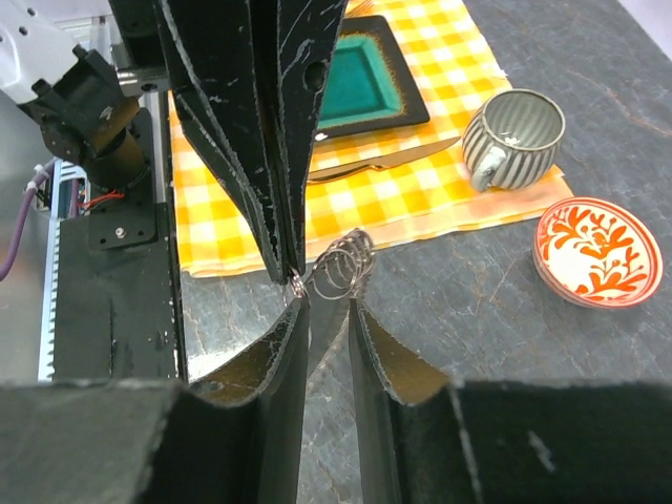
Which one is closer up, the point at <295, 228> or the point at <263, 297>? the point at <295, 228>
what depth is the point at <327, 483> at approximately 34.3 cm
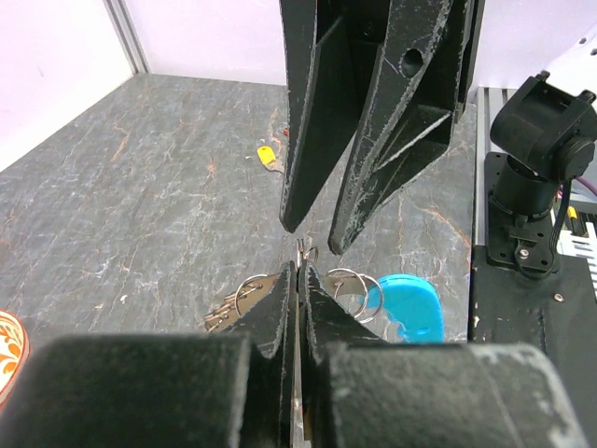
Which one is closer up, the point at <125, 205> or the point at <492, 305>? the point at <492, 305>
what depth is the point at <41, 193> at approximately 53.0 cm
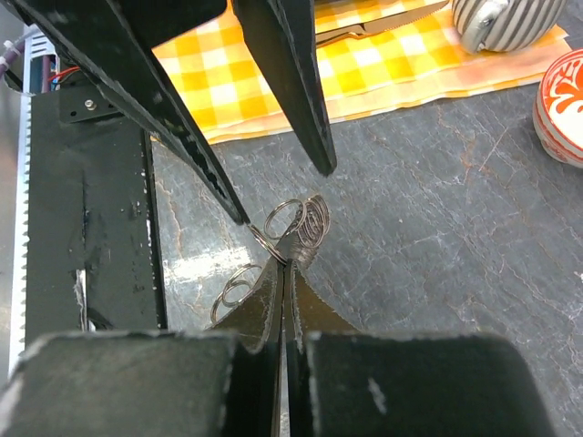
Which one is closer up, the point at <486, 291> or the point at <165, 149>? the point at <486, 291>
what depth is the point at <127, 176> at approximately 34.8 cm
